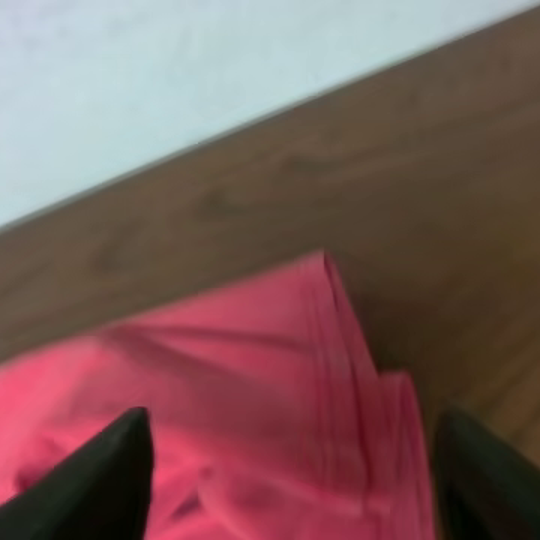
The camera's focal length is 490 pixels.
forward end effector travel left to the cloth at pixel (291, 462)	10.6 centimetres.
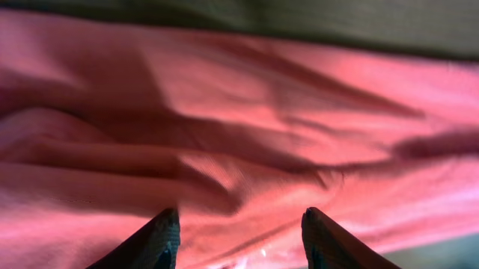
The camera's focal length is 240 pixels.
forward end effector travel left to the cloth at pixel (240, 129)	5.0 centimetres.
